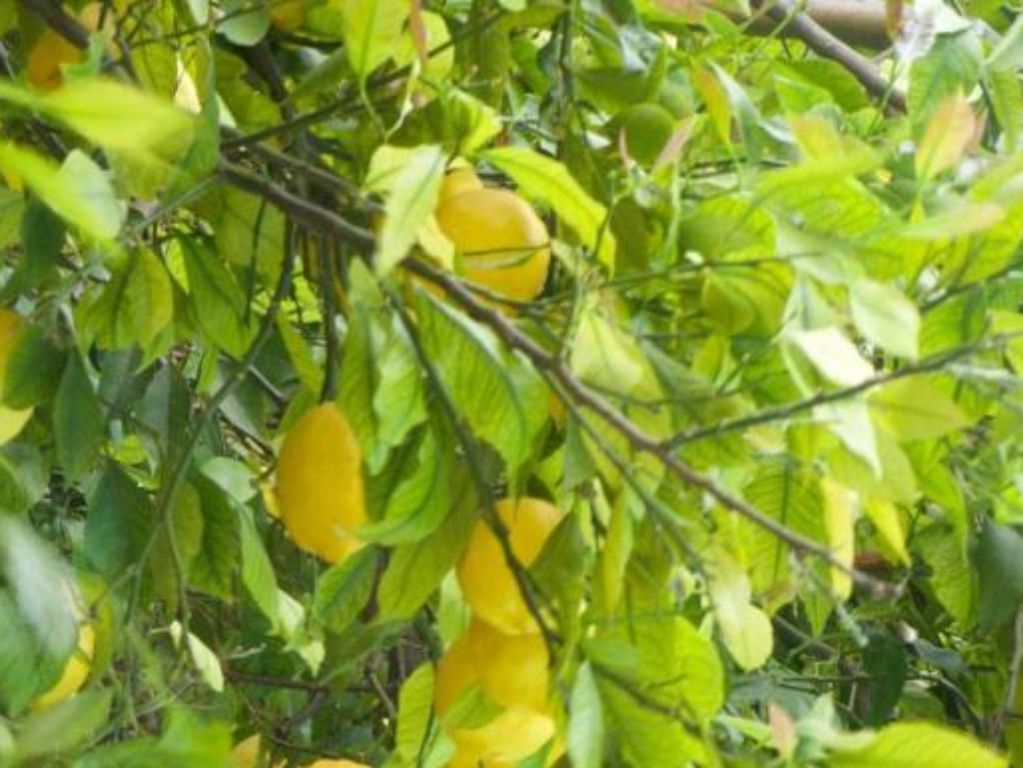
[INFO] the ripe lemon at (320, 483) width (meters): 0.05
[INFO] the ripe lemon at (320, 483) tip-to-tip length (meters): 0.09
